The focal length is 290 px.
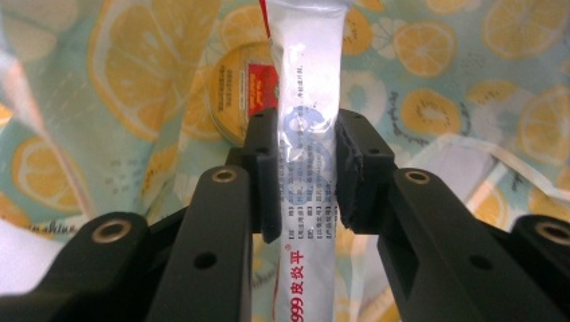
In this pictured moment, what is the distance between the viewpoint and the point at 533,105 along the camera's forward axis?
198 millimetres

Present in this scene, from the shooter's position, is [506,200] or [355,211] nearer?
[355,211]

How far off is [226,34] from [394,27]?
5.18 inches

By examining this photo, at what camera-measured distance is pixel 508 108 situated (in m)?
0.206

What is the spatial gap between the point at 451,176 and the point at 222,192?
7.32 inches

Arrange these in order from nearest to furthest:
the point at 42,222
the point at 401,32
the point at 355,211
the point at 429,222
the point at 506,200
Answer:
the point at 429,222
the point at 355,211
the point at 42,222
the point at 506,200
the point at 401,32

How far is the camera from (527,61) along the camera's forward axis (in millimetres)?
196

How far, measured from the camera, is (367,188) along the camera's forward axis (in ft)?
0.266

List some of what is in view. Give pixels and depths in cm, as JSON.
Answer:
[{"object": "white tube", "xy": [309, 61], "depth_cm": 8.7}, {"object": "fabric bag", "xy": [472, 81], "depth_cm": 21.8}, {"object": "red label", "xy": [260, 87], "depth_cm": 17.0}]

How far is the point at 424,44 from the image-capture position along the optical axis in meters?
0.229

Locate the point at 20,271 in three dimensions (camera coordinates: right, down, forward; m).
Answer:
(-0.130, 0.054, 0.143)

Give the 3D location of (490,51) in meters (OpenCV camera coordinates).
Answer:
(0.149, -0.080, 0.210)

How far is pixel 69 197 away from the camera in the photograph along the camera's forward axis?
151 mm

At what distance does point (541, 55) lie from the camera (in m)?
0.191

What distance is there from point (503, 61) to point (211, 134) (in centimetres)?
20.9

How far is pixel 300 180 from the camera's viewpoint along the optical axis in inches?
3.34

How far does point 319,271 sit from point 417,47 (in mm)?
210

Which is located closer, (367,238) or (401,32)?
(367,238)
